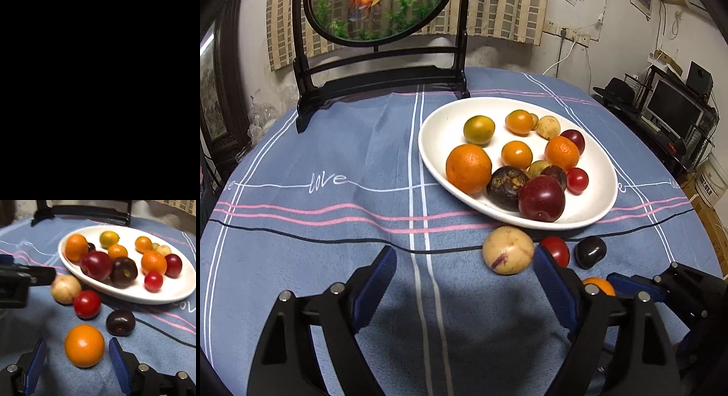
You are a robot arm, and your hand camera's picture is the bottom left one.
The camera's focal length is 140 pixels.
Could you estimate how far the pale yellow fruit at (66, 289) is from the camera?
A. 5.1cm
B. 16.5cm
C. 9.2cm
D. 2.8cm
B. 16.5cm
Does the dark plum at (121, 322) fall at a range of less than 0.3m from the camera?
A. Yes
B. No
A. Yes
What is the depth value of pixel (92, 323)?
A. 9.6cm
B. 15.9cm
B. 15.9cm
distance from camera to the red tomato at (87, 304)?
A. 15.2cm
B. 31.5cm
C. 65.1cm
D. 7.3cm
A. 15.2cm
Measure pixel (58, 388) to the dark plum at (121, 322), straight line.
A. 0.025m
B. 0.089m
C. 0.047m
B. 0.089m
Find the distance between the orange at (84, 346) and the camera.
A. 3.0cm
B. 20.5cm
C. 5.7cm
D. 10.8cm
D. 10.8cm
